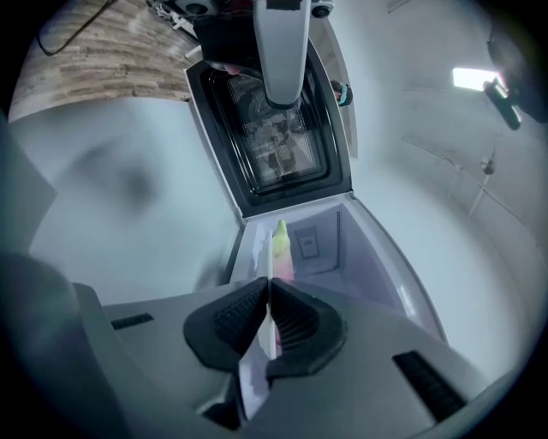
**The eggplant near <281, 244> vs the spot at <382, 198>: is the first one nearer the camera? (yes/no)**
Yes

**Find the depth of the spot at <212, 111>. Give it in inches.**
7.5in

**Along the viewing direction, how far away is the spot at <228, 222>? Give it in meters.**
0.253m

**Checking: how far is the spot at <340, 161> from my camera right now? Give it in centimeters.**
20.8cm

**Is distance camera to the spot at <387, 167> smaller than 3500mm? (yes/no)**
Yes

